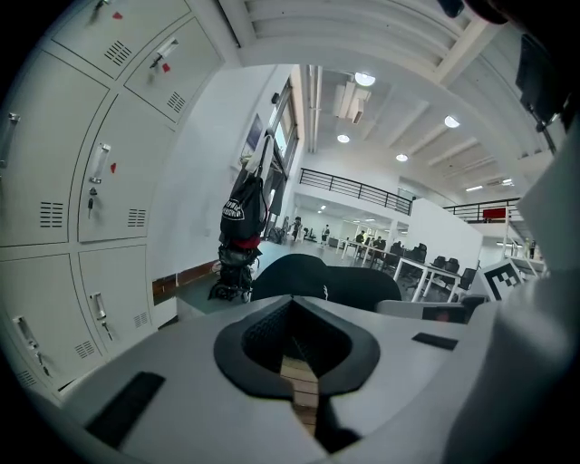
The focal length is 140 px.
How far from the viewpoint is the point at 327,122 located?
500.0cm

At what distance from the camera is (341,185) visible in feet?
20.962

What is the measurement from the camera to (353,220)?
7.141 meters

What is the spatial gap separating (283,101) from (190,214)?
11.956ft

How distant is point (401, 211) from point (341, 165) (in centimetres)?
401.4

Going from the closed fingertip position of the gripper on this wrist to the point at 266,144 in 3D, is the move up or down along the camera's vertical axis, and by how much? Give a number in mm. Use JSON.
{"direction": "up", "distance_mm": 762}

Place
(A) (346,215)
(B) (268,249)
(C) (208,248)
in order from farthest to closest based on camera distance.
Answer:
(A) (346,215) > (B) (268,249) > (C) (208,248)

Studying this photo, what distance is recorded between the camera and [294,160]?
5.523 meters

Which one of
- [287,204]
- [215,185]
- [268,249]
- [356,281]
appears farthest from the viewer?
[287,204]

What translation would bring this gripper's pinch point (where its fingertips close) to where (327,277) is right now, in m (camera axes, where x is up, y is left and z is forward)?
(-0.023, -0.051, 0.094)

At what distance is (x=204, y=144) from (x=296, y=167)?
510.3 centimetres

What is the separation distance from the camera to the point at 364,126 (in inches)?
189.21

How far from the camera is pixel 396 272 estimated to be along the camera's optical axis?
7.922 feet

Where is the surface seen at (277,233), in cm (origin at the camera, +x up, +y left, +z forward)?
(-14.1, 45.2, 493.8)

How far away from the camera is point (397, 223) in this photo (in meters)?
6.046

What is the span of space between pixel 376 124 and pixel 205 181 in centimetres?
699.5

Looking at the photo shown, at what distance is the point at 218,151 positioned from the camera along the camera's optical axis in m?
1.190

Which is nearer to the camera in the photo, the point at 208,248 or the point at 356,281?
the point at 356,281

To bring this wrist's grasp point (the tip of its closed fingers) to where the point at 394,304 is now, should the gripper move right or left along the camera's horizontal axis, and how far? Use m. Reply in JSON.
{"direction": "right", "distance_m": 0.120}

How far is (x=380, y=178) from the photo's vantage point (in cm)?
607.4

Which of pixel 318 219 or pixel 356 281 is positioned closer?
pixel 356 281

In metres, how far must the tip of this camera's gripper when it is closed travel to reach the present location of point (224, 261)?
1.057

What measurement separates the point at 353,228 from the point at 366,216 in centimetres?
97.7

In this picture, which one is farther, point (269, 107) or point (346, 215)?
point (346, 215)

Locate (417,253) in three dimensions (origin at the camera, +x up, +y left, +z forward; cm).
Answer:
(-66.1, -351.0, 295.2)

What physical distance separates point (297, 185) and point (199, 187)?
237.57 inches

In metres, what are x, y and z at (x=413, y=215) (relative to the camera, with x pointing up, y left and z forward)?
(0.698, -6.049, 5.355)
